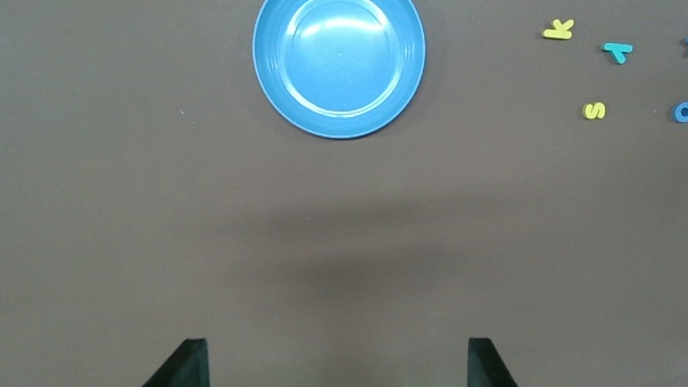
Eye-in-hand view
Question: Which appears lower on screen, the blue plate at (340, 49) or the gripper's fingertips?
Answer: the gripper's fingertips

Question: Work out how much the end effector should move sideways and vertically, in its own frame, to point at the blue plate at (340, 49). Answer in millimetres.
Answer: left 22 mm and up 185 mm

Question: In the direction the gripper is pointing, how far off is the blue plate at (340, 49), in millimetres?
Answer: 370 mm

